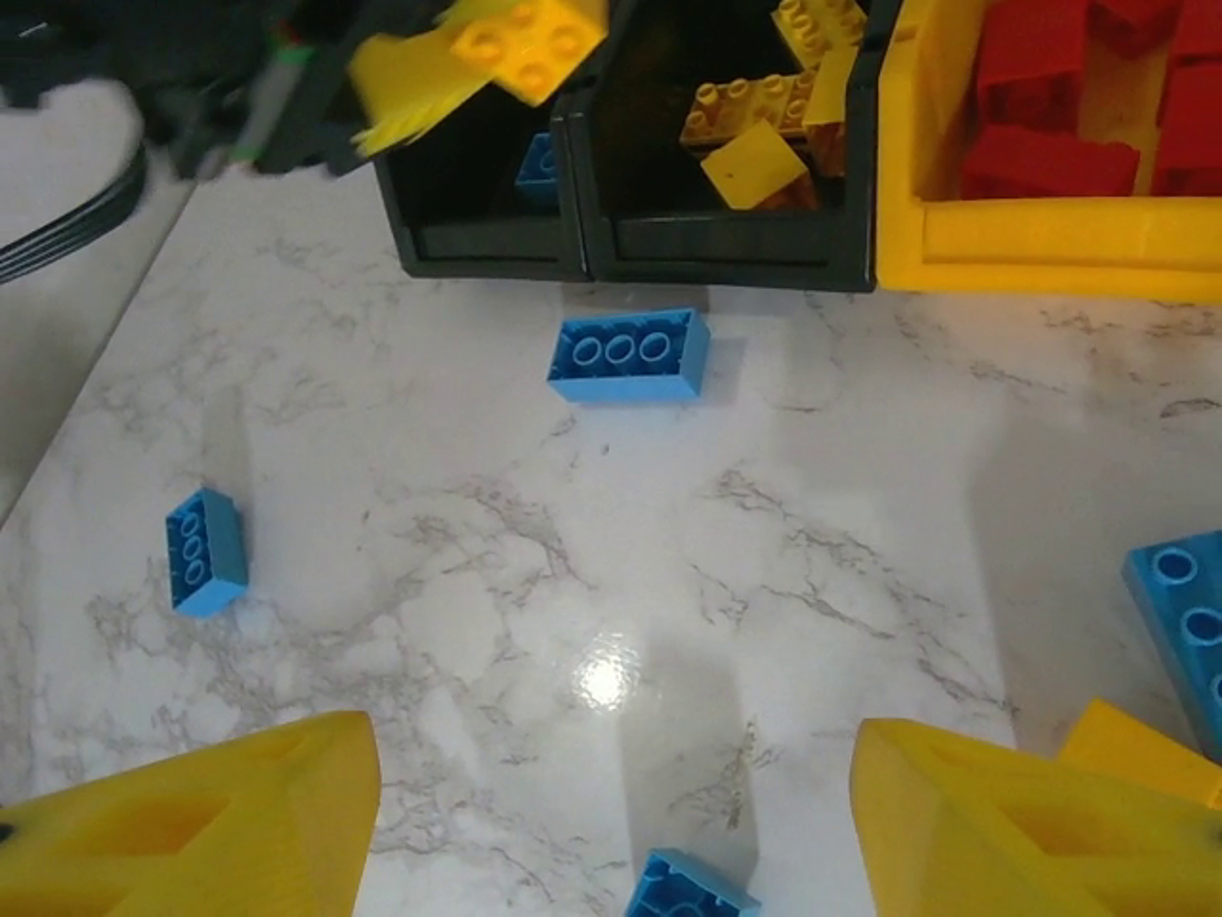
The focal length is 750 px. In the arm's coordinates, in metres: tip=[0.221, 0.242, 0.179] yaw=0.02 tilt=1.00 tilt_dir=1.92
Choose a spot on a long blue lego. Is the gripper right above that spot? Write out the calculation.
Long blue lego: at (1173, 577)
Going straight down, the gripper lands at: (874, 819)
Error right in the image ≈ 0.088 m
Error up in the image ≈ 0.053 m
Image right, in the arm's axes = (cos(yaw), sin(yaw)) = (cos(0.02), sin(0.02)) = (1.000, 0.020)
Image up, in the arm's axes = (-sin(yaw), cos(yaw)) = (-0.020, 1.000)
Move = error right × image right + error up × image up = 0.088 × (1.000, 0.020) + 0.053 × (-0.020, 1.000) = (0.087, 0.055) m
New position = tip + move = (0.221, 0.242) + (0.087, 0.055) = (0.308, 0.297) m
Length of the move = √(0.087² + 0.055²) = 0.103 m
Lined up (within 0.02 m)? 0.103 ≥ 0.02, so no
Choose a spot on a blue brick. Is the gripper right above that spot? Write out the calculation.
Blue brick: at (621, 358)
Going straight down, the gripper lands at: (874, 819)
Error right in the image ≈ -0.071 m
Error up in the image ≈ 0.177 m
Image right, in the arm's axes = (cos(yaw), sin(yaw)) = (cos(0.02), sin(0.02)) = (1.000, 0.020)
Image up, in the arm's axes = (-sin(yaw), cos(yaw)) = (-0.020, 1.000)
Move = error right × image right + error up × image up = -0.071 × (1.000, 0.020) + 0.177 × (-0.020, 1.000) = (-0.075, 0.176) m
New position = tip + move = (0.221, 0.242) + (-0.075, 0.176) = (0.146, 0.418) m
Length of the move = √((-0.075)² + 0.176²) = 0.191 m
Lined up (within 0.02 m)? 0.191 ≥ 0.02, so no
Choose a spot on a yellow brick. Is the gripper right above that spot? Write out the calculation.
Yellow brick: at (757, 163)
Going straight down, the gripper lands at: (874, 819)
Error right in the image ≈ 0.001 m
Error up in the image ≈ 0.233 m
Image right, in the arm's axes = (cos(yaw), sin(yaw)) = (cos(0.02), sin(0.02)) = (1.000, 0.020)
Image up, in the arm's axes = (-sin(yaw), cos(yaw)) = (-0.020, 1.000)
Move = error right × image right + error up × image up = 0.001 × (1.000, 0.020) + 0.233 × (-0.020, 1.000) = (-0.004, 0.233) m
New position = tip + move = (0.221, 0.242) + (-0.004, 0.233) = (0.217, 0.475) m
Length of the move = √((-0.004)² + 0.233²) = 0.233 m
Lined up (within 0.02 m)? 0.233 ≥ 0.02, so no
